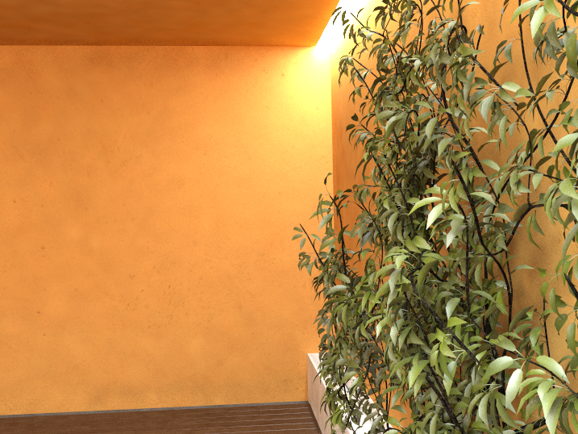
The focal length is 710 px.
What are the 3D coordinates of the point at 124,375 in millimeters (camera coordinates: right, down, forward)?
(-1356, 1306, 5943)

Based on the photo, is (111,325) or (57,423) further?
(111,325)

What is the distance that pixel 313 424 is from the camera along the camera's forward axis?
5.36 meters

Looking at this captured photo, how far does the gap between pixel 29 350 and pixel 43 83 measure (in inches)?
85.8

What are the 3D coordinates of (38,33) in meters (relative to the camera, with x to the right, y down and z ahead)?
(-1.91, -1.40, 5.46)

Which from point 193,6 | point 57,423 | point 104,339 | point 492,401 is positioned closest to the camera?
point 492,401

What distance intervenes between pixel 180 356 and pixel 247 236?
1138mm

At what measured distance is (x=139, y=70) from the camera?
5927mm

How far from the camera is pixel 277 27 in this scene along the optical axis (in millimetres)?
5378

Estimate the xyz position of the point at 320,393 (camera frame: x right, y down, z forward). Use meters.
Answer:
(0.23, 1.28, 5.20)

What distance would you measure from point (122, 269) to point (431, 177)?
4195mm

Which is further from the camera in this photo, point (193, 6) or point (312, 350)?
point (312, 350)

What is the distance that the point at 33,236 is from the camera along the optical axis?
5873 mm

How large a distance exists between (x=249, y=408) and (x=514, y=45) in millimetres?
4336

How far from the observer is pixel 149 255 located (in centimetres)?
595

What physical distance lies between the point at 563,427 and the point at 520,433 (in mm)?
185

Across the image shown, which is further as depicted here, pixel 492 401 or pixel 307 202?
pixel 307 202

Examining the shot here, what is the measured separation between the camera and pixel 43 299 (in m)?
5.88

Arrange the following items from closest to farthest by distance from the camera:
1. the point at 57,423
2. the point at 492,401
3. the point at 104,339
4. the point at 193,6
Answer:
the point at 492,401 → the point at 193,6 → the point at 57,423 → the point at 104,339

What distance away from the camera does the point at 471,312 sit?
1703 mm

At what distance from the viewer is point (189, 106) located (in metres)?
5.96

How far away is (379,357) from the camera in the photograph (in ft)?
9.87

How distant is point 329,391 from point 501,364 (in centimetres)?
125
